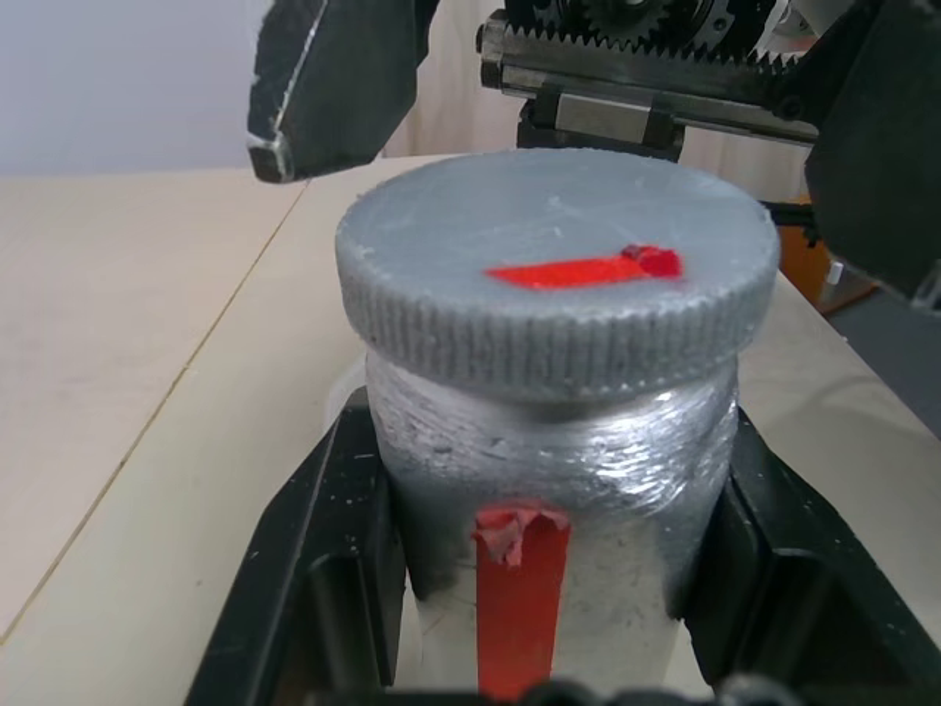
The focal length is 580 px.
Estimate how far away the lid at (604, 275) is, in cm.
5.6
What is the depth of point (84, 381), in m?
0.303
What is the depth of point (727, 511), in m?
0.064
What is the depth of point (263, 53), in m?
0.060
